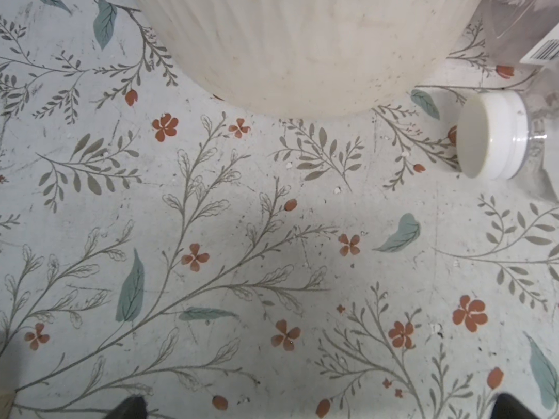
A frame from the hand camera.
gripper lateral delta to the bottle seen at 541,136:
4.2 inches right
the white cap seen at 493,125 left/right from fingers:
3.3 inches right
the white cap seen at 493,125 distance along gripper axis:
3.9 inches
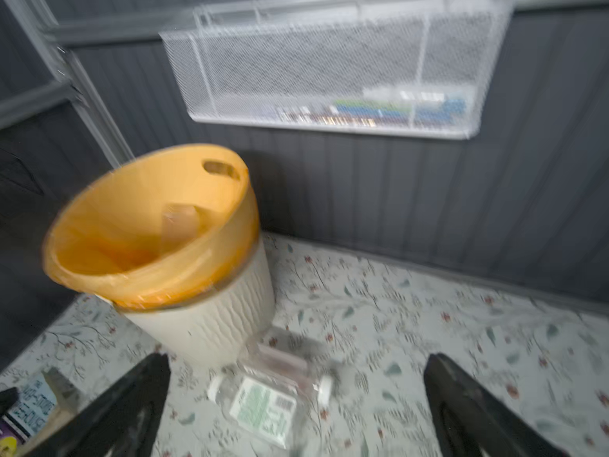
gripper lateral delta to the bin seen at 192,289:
5.1 inches left
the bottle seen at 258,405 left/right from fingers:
2.6 inches left
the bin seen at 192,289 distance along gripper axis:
7.1 inches
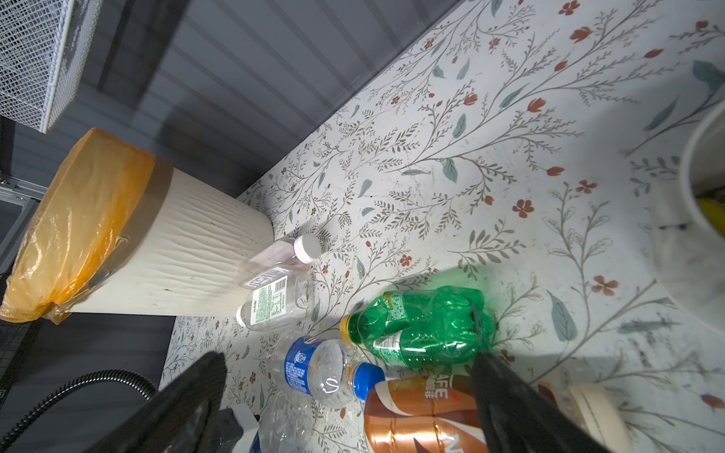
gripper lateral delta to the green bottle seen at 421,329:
2.3 inches right
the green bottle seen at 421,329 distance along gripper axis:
3.7 inches
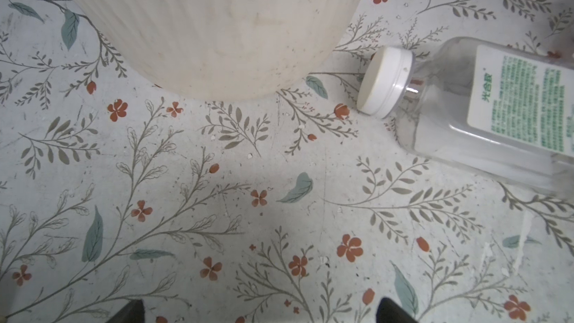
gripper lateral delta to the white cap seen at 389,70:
3.1 inches right
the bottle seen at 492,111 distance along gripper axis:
2.8 inches
